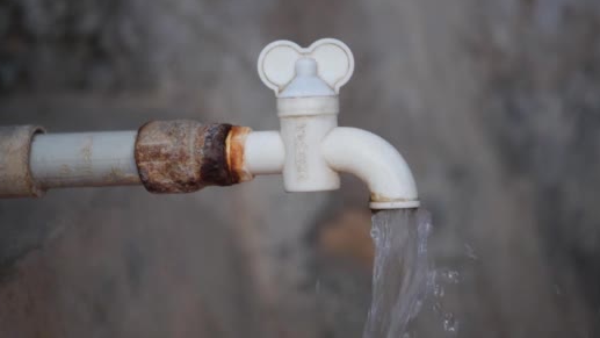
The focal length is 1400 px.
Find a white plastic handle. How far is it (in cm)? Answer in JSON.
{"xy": [291, 52], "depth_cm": 63.5}
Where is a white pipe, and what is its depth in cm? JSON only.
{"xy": [84, 159], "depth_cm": 63.5}
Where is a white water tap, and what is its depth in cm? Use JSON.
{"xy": [320, 129], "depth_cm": 61.9}
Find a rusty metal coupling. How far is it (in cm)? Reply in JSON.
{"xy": [187, 156], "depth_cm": 62.4}
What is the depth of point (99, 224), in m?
0.835
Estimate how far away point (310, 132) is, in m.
0.618
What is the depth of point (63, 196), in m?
0.841
